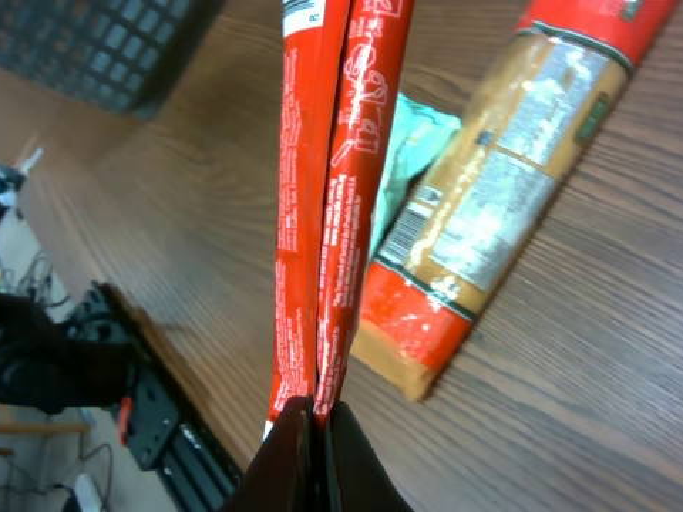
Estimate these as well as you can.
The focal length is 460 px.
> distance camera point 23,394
About 0.351 metres
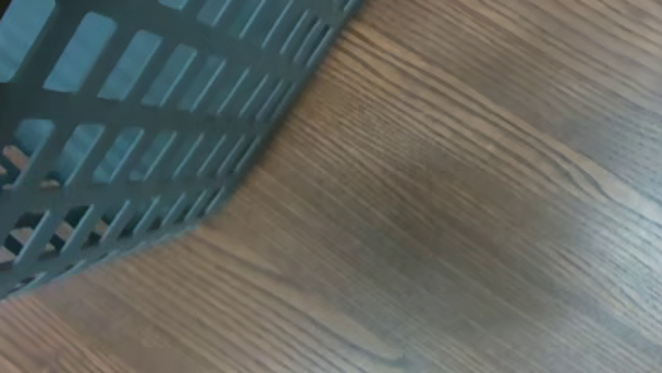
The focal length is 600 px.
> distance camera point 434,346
About 0.360 metres
